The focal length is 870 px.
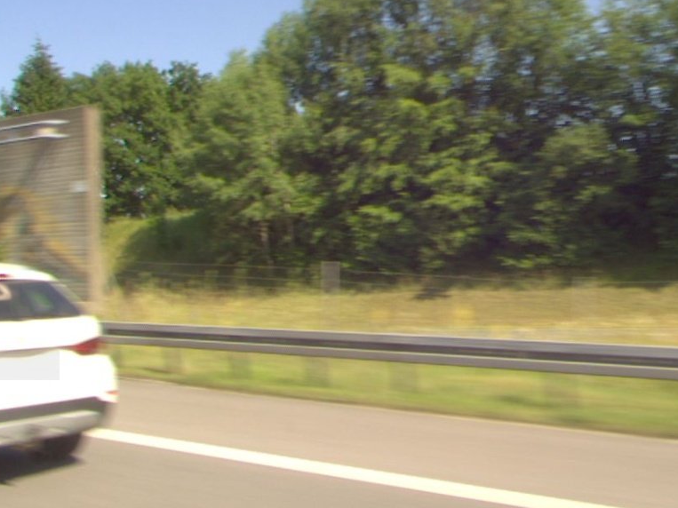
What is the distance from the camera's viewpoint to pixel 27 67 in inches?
2634

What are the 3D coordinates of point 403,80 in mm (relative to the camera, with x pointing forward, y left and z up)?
(38523, -2950, 7375)

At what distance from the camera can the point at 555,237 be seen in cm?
3555

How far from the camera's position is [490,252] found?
39.8 meters

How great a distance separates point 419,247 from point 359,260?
3.03m

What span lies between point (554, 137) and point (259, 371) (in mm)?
30960

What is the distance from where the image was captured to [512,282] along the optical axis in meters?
36.9

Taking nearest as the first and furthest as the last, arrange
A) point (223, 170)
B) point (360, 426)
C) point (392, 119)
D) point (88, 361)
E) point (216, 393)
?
point (88, 361) → point (360, 426) → point (216, 393) → point (392, 119) → point (223, 170)

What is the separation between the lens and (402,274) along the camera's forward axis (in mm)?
41785

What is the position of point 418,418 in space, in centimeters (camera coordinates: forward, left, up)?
(885, -82, -162)

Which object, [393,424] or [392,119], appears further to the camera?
[392,119]

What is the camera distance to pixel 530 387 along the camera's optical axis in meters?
10.1

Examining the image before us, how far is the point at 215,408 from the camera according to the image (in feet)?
32.2

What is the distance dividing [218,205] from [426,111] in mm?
12548

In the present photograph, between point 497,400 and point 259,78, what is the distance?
36367mm

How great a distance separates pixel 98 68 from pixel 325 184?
32837 mm

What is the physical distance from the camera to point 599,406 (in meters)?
8.56

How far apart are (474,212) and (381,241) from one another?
4861 millimetres

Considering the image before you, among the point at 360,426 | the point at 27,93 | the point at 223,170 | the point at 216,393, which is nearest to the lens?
the point at 360,426

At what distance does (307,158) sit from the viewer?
4988 centimetres

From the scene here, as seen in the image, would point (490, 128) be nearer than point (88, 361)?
No

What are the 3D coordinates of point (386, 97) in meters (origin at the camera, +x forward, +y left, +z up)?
(43.33, -2.45, 7.45)

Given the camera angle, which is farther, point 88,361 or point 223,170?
point 223,170
